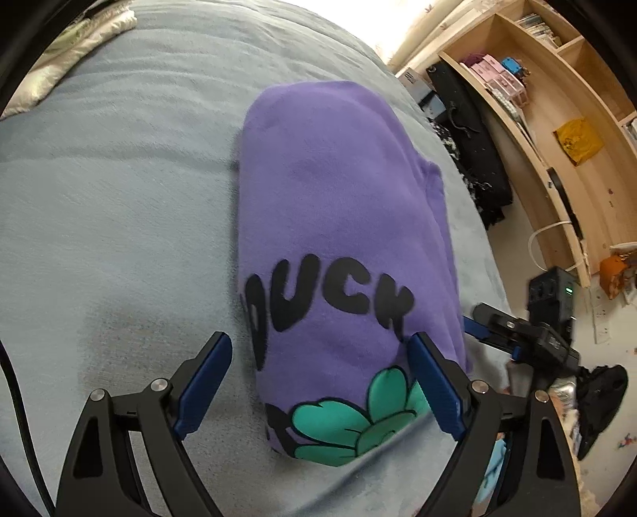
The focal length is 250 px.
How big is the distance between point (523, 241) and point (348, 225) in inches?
44.41

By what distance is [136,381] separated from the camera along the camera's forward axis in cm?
8.4

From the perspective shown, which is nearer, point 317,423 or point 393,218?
point 317,423

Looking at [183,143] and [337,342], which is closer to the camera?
[337,342]

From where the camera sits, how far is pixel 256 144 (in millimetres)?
140

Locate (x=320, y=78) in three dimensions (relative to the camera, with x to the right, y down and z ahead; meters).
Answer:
(0.004, -0.316, 0.313)

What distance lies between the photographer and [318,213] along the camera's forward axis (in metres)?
0.11

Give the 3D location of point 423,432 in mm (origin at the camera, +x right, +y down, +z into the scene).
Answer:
(98, 152, 177)

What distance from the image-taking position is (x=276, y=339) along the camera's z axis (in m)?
0.10

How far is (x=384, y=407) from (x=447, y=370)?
0.04 metres

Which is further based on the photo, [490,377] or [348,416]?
[490,377]

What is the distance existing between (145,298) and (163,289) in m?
0.01

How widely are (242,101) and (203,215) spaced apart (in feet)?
0.47

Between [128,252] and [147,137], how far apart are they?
0.09 meters

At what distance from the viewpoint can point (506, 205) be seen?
83.2cm

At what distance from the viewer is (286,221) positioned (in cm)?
11.5

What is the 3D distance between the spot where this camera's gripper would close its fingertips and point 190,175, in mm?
128

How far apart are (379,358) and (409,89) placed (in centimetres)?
130.8

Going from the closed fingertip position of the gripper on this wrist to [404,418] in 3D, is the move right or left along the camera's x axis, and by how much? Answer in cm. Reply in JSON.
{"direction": "right", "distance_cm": 4.5}

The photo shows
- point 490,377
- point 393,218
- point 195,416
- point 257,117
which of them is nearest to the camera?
point 195,416

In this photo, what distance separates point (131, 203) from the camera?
0.11m

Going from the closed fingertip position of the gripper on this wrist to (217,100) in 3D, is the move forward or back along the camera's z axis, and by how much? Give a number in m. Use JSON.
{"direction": "forward", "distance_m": 0.042}

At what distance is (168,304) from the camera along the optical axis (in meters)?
0.11

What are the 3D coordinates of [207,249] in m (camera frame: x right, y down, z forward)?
(-0.064, -0.012, 0.131)

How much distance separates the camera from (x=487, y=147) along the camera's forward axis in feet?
2.22

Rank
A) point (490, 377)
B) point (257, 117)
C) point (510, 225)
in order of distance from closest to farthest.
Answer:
point (257, 117), point (490, 377), point (510, 225)

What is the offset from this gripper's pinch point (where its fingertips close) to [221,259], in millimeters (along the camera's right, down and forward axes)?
(-55, -41, 4)
